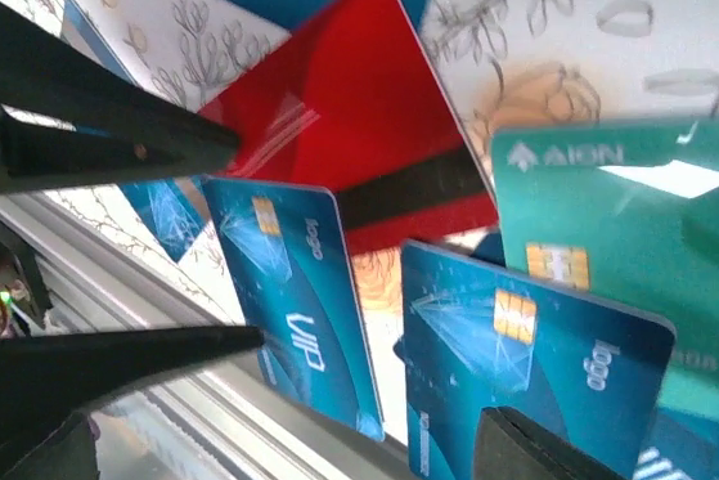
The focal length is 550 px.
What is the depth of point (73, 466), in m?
0.087
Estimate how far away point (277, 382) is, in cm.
20.1
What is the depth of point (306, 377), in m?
0.184
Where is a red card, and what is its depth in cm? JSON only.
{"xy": [336, 111], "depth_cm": 12.2}
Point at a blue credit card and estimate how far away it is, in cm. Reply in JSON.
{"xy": [275, 220], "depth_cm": 15.6}
